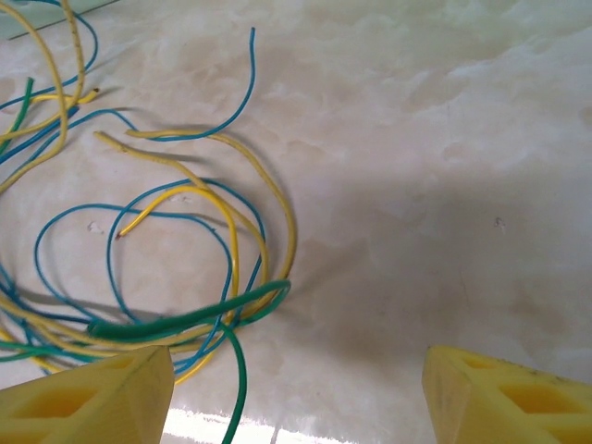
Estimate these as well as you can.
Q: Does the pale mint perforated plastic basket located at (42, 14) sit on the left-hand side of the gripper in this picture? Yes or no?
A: yes
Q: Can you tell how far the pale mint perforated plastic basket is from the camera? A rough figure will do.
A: 220 millimetres
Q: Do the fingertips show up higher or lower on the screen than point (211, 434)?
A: higher
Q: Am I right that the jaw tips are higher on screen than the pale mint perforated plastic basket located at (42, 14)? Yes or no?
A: no
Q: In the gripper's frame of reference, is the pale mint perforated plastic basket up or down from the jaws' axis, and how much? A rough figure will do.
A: 93 millimetres up
